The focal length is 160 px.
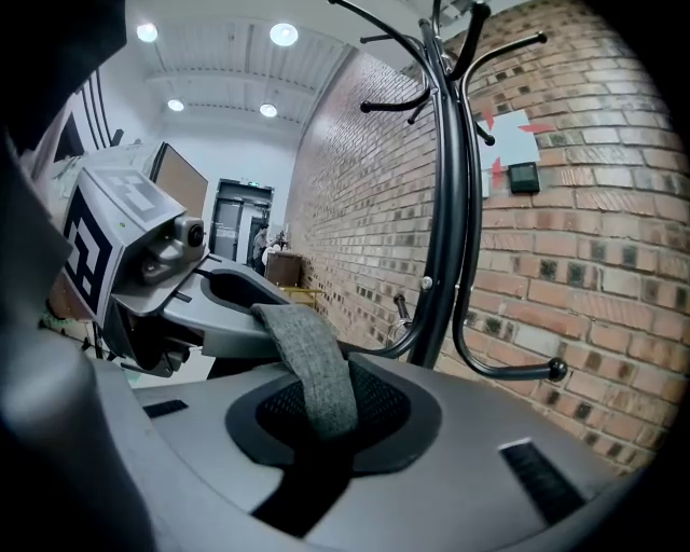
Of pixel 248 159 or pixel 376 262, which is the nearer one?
pixel 376 262

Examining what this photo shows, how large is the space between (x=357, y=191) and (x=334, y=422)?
119.3 centimetres

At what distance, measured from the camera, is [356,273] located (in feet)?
3.278

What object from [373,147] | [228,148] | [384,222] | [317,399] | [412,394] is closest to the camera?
[412,394]

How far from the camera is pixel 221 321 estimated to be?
7.9 cm

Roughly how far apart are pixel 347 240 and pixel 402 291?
23.59 inches

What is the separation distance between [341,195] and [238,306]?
4.509ft

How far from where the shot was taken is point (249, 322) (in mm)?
89

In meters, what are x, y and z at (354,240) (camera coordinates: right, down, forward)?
(0.065, -0.226, 1.053)

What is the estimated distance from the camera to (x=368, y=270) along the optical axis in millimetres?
897

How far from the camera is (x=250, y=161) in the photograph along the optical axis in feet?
13.663

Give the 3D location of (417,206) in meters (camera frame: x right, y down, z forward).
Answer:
(0.306, -0.287, 0.614)

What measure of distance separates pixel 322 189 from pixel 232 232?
4.401 metres

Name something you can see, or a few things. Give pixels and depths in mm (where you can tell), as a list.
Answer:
- strap (312,367)
- rack (446,217): 134 mm

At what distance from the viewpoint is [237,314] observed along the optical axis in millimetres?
91

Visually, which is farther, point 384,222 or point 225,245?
point 225,245

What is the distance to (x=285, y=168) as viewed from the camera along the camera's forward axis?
15.175ft

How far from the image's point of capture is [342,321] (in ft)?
3.598
